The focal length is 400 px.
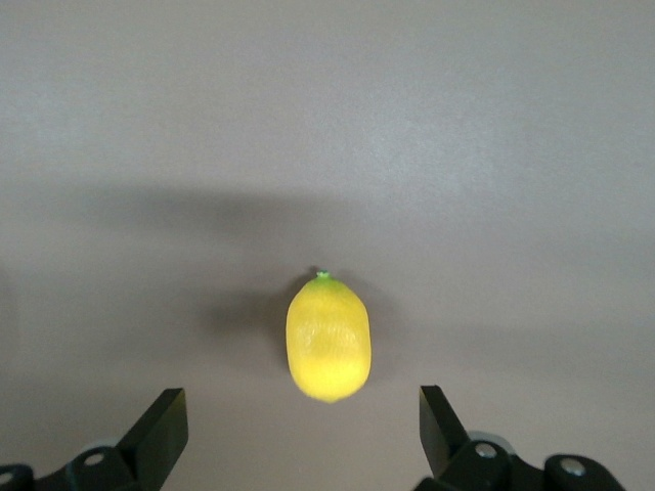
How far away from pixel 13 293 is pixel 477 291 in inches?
14.25

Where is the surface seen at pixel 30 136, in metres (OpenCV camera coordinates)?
(-0.220, -0.081, 0.288)

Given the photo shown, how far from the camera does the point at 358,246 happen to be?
300 millimetres

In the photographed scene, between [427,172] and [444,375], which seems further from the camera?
[444,375]

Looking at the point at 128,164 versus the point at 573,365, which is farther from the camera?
the point at 573,365

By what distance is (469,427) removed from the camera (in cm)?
32.4

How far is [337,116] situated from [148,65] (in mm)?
138

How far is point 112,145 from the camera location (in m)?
0.288

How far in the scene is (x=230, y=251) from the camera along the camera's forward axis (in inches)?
11.85

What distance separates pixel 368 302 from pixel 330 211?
0.076 m

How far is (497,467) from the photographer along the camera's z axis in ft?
0.318

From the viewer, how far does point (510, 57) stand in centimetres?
27.6

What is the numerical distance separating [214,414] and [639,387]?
1.133 ft

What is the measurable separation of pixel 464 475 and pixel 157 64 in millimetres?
304

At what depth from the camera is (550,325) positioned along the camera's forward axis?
0.309 meters

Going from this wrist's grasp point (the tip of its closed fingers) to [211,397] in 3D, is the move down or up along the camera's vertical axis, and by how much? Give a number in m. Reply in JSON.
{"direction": "down", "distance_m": 0.063}

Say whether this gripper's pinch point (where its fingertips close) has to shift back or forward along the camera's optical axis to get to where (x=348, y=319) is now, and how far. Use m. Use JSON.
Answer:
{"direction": "forward", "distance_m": 0.089}

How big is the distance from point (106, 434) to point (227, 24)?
1.106ft

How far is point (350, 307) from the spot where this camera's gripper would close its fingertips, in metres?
0.100

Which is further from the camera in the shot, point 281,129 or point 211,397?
point 211,397

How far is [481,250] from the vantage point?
299 mm

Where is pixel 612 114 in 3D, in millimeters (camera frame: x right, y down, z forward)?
(203, -96, 282)

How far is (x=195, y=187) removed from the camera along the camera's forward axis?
0.293 m

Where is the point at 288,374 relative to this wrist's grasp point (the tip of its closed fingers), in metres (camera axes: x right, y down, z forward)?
(-0.023, 0.043, 0.154)

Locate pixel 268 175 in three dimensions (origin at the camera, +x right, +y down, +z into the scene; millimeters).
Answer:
(-45, -53, 291)
